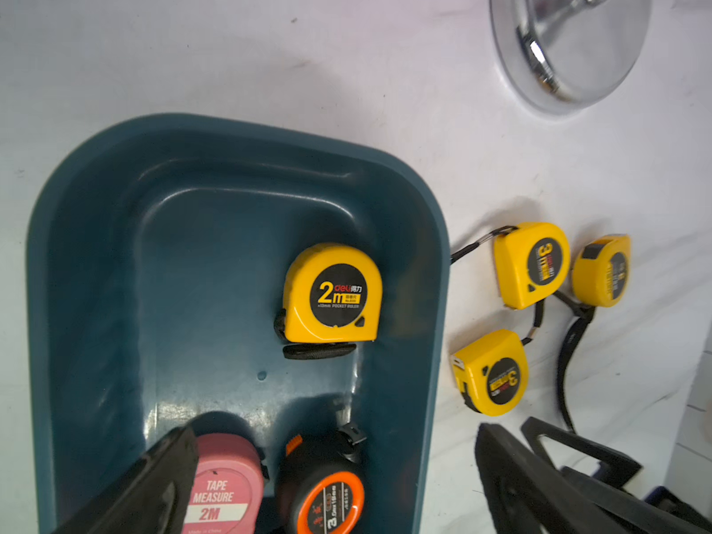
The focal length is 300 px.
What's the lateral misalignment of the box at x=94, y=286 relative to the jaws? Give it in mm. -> 95 to the left
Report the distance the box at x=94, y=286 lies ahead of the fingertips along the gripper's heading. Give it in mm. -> 44
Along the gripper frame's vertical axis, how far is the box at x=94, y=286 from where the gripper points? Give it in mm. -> 26 up
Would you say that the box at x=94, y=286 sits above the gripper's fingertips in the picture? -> yes
